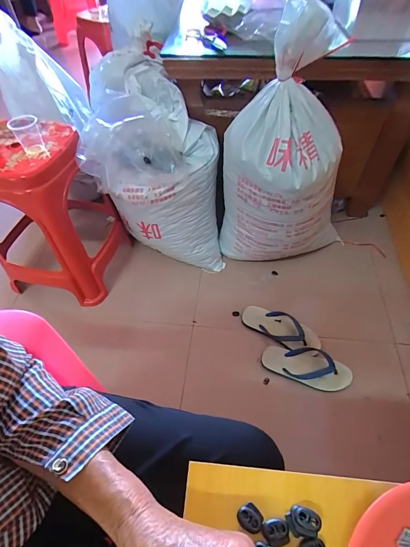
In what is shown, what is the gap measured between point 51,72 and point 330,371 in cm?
124.4

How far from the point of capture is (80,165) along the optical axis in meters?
0.814

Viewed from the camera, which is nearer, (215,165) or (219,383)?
(219,383)

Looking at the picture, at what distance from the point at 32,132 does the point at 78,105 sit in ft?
1.335

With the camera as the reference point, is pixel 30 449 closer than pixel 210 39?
Yes

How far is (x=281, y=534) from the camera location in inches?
9.61

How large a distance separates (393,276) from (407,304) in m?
0.112

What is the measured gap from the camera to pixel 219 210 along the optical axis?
1057mm

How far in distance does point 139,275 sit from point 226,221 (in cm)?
37.0

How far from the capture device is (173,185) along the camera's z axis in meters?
0.871

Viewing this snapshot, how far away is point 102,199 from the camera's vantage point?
113.7 centimetres

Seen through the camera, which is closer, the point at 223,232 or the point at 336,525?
the point at 336,525

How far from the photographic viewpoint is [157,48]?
3.062ft

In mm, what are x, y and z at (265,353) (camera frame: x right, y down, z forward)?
(168, 225, 853)

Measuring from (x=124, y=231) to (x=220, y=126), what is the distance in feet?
1.526

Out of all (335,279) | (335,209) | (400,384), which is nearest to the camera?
(400,384)

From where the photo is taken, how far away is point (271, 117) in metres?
0.775

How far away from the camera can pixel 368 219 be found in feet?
3.915

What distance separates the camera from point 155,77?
906 mm

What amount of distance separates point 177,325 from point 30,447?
666 mm

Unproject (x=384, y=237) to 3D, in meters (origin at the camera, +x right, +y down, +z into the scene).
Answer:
(0.664, -0.128, 1.180)

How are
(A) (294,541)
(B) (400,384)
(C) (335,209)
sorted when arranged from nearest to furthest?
(A) (294,541) < (B) (400,384) < (C) (335,209)

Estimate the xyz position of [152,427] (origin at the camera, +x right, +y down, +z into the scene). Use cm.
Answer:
(-6.6, 19.4, 37.8)
